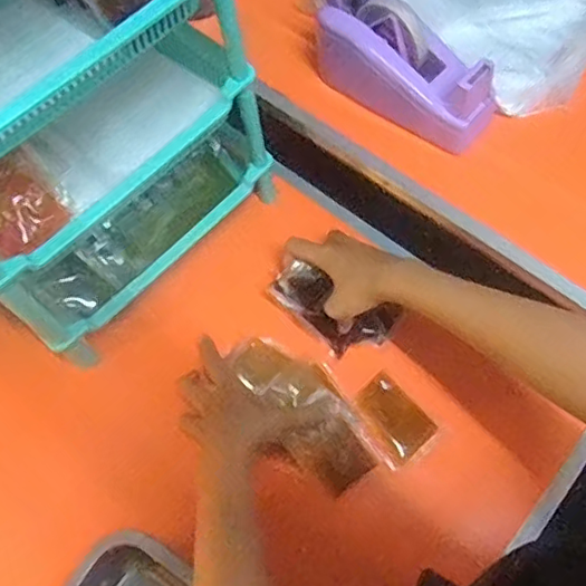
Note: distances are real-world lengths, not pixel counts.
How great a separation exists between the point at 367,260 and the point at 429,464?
202mm

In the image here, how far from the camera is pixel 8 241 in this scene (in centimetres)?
56.1

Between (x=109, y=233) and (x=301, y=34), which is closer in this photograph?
(x=109, y=233)

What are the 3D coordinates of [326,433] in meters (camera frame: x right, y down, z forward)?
(0.033, 0.131, 0.613)

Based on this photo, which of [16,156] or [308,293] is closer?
[16,156]

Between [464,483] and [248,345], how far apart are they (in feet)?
0.80

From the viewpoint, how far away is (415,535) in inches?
22.96

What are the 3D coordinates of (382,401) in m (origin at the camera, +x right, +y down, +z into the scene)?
(0.089, 0.106, 0.637)

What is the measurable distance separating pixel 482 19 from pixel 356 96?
0.565 feet

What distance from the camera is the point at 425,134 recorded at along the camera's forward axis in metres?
0.67

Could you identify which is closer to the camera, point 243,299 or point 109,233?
point 109,233

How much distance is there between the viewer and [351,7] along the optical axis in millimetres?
631

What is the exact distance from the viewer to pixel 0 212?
0.56 metres

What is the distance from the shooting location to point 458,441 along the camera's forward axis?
0.62m

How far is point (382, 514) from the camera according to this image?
59.1cm

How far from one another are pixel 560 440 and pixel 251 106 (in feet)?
1.43

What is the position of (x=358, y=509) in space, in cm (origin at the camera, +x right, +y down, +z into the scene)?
(6.0, 19.4, 59.0)

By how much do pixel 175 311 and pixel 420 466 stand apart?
32.0 cm

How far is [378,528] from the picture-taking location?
58.4 cm

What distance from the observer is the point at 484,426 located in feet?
2.05

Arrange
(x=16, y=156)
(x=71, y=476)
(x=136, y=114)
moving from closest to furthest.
(x=16, y=156) → (x=136, y=114) → (x=71, y=476)

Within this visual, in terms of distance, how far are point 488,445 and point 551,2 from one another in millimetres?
492

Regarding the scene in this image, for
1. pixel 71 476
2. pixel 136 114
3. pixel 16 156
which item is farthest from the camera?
pixel 71 476
